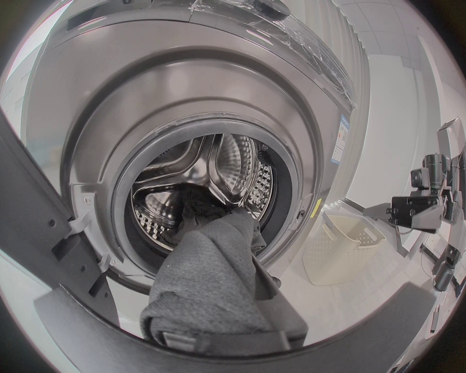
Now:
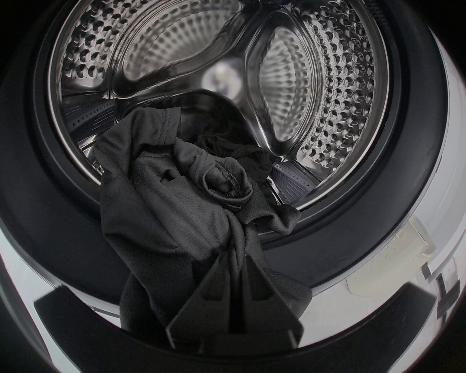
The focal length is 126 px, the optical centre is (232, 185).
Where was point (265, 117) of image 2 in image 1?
[223, 184]
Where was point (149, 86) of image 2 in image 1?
[151, 177]
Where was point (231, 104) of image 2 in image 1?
[202, 186]
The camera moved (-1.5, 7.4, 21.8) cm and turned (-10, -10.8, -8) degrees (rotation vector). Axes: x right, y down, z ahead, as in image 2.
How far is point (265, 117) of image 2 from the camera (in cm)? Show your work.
Match in image 1: (223, 184)
Lens distortion: too large to triangulate
Depth ≈ 26.1 cm
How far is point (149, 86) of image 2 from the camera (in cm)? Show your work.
Match in image 1: (151, 177)
Lens distortion: too large to triangulate
Depth ≈ 17.9 cm
